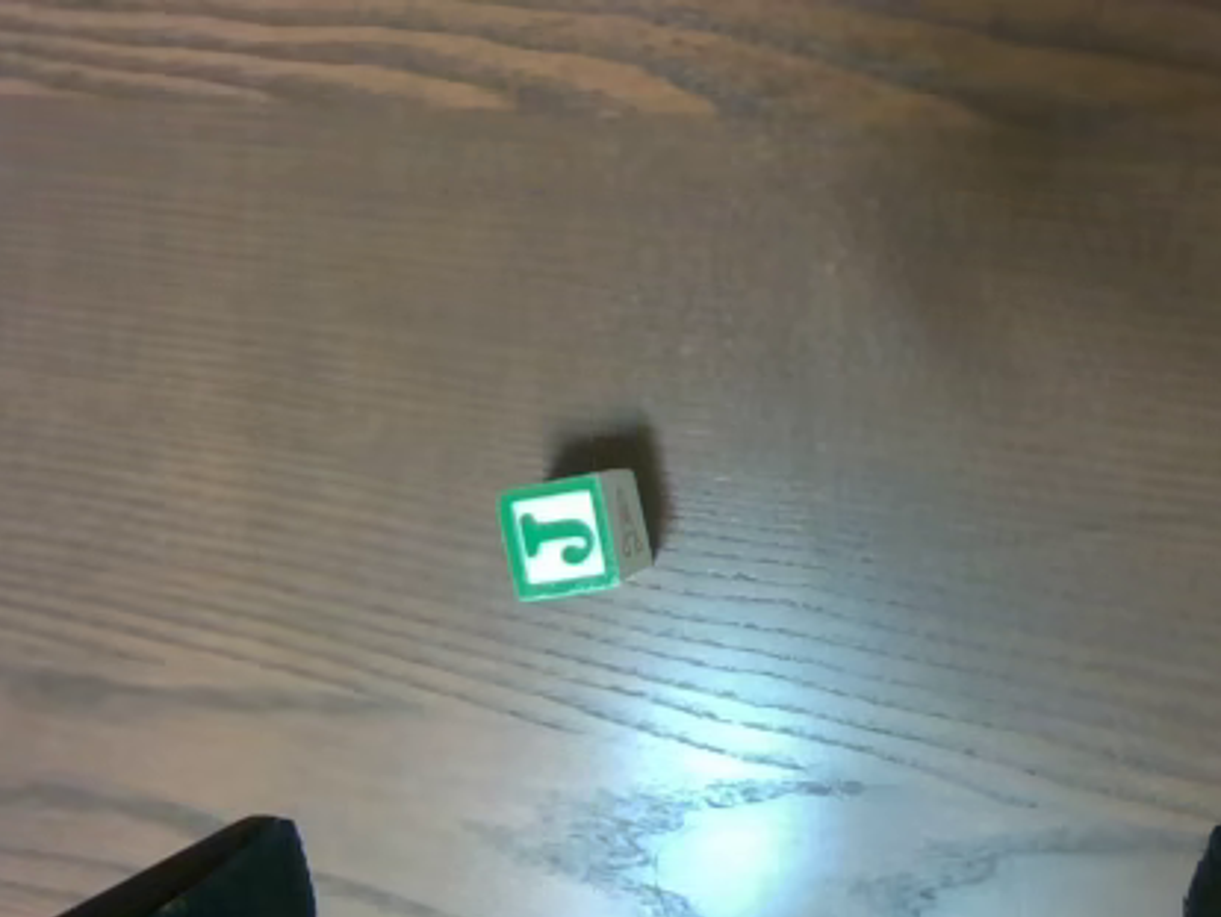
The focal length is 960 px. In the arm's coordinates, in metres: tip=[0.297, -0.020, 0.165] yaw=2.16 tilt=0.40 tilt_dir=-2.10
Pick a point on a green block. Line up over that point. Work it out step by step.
Green block: at (576, 544)
Spot straight below the gripper: (849, 595)
Error right in the picture ≈ -0.067 m
Error up in the picture ≈ 0.016 m
Picture right, in the arm's axes = (cos(yaw), sin(yaw)) = (cos(2.16), sin(2.16)) = (-0.556, 0.831)
Picture up, in the arm's axes = (-sin(yaw), cos(yaw)) = (-0.831, -0.556)
Move = error right * picture right + error up * picture up = -0.067 * (-0.556, 0.831) + 0.016 * (-0.831, -0.556) = (0.024, -0.065) m
Goal = tip + move = (0.297, -0.020) + (0.024, -0.065) = (0.321, -0.085) m
Distance to move = sqrt(0.024^2 + (-0.065)^2) = 0.069 m
Already lined up (within 0.02 m)? 0.069 >= 0.02, so no
